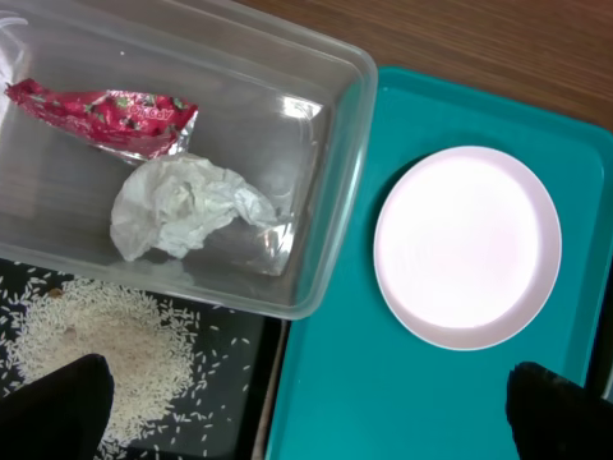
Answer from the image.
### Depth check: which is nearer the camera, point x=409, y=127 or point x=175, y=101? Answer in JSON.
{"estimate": "point x=175, y=101"}

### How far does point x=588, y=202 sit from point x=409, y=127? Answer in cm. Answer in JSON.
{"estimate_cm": 20.6}

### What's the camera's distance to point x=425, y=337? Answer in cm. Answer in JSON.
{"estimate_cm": 37.8}

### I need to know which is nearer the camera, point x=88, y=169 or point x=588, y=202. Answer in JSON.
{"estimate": "point x=88, y=169"}

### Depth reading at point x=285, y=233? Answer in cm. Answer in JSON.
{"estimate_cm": 37.0}

